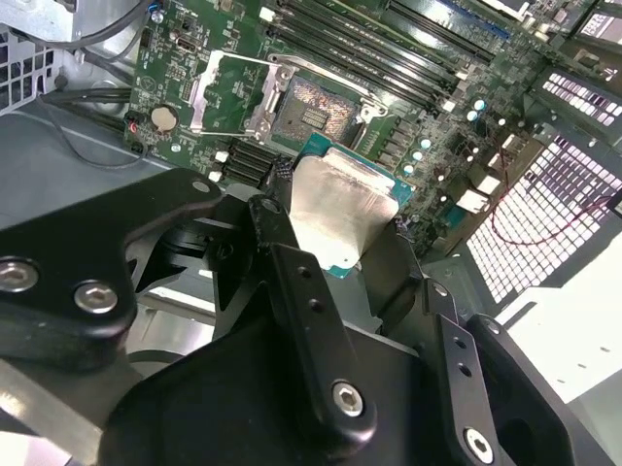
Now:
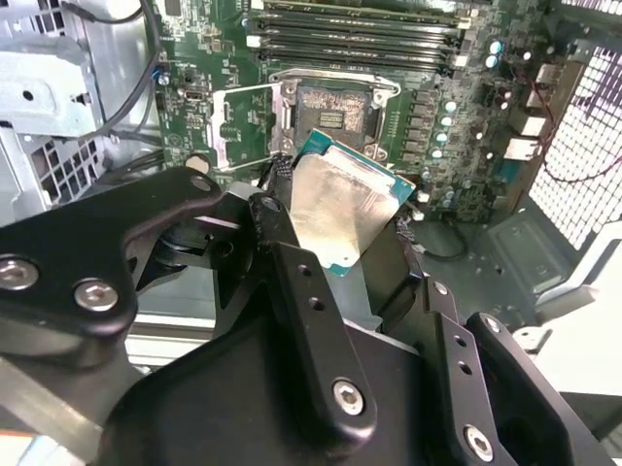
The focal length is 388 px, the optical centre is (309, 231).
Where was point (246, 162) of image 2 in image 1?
[217, 131]
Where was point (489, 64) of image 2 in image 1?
[469, 117]
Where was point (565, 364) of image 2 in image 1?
hidden
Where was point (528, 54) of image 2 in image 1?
[502, 121]
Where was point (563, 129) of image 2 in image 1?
[511, 195]
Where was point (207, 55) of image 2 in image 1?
[213, 10]
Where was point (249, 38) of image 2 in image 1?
[263, 9]
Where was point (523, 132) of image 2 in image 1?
[478, 187]
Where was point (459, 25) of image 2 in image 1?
[457, 73]
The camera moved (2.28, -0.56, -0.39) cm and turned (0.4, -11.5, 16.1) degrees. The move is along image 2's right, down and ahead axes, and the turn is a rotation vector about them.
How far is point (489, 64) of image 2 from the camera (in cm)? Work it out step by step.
Same point in image 1: (469, 117)
Lens distortion: small
Corrected for the turn = (469, 117) rotated by (-0.4, 11.5, -16.1) degrees = (524, 53)
Shift in x = 524 − 489 = 35 px
Pixels from centre = 524 − 309 = 215 px
Depth = (focal length × move right − pixels from centre × move ahead) / shift = (388 × 2.28 − 215 × (-0.39)) / 35 = (884.64 − (-83.85)) / 35 = 968.49 / 35 = 27.7 cm
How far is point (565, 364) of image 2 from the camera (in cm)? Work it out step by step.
Same point in image 1: hidden, so can't triangulate
Estimated depth ≈ 26.0 cm
